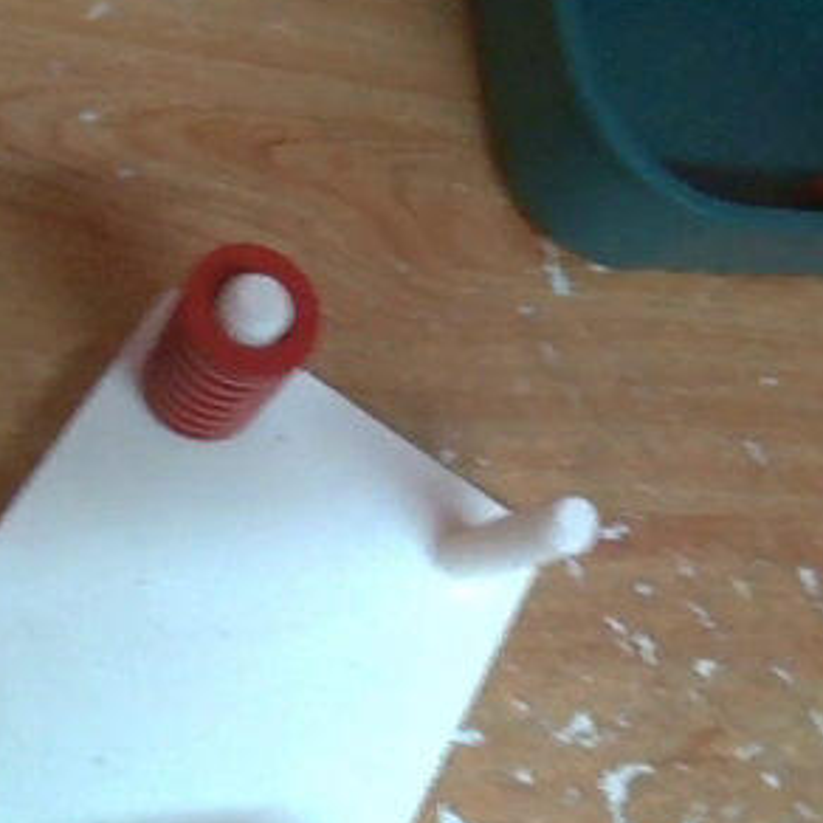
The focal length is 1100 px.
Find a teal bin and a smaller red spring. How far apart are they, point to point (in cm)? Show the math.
Teal bin: pixel (801, 38), depth ≈ 40.0 cm
Smaller red spring: pixel (207, 384), depth ≈ 23.1 cm
Gap across the image ≈ 23.1 cm
Depth gap = 40.0 - 23.1 = 16.9 cm
Total distance = √(gap across the image² + depth gap²) = √(23.1² + 16.9²) = 28.6 cm
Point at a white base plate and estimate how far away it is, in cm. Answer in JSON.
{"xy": [195, 680], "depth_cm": 25.5}
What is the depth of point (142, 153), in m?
0.293
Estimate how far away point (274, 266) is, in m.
0.228
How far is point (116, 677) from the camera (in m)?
0.248
